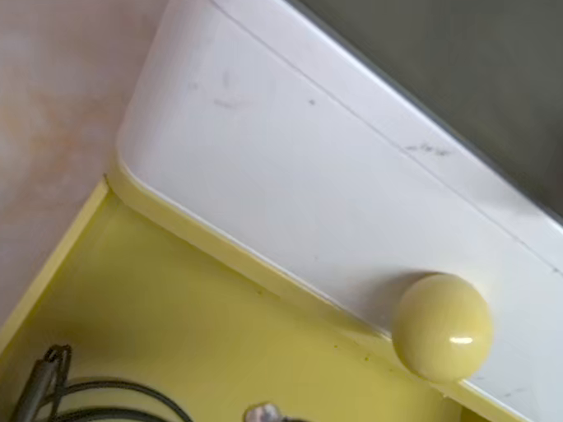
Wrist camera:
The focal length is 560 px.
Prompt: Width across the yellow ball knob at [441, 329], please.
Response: 2.7 cm

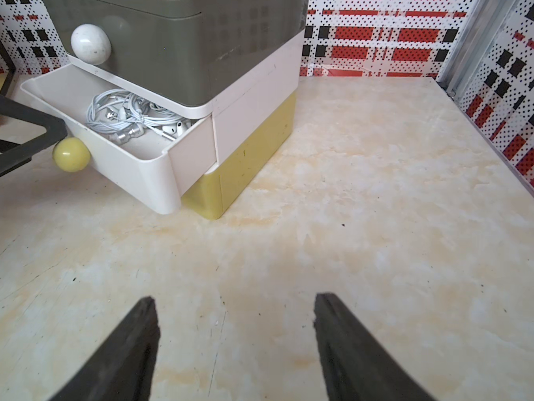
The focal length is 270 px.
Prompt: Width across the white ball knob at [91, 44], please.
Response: 2.8 cm

